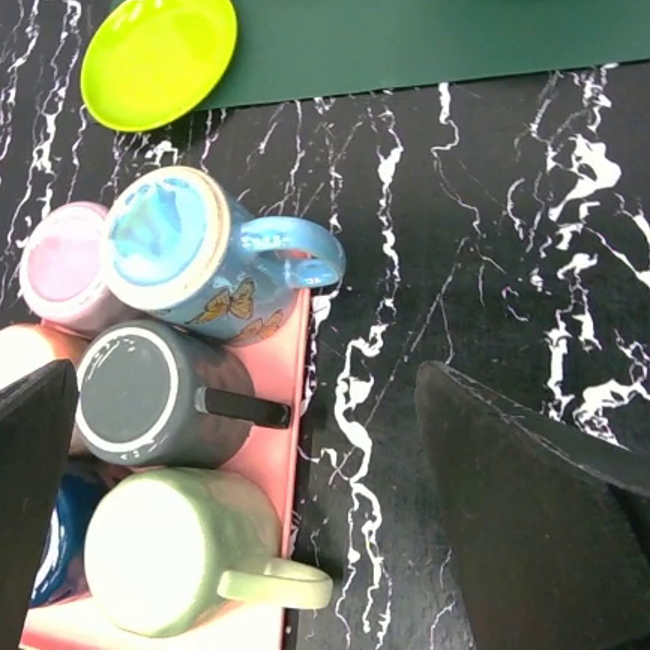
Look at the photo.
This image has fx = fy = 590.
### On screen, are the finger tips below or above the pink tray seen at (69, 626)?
Above.

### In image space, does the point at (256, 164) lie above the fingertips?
Yes.

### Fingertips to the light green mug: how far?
180mm.

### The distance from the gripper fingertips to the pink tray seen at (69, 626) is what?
347mm.

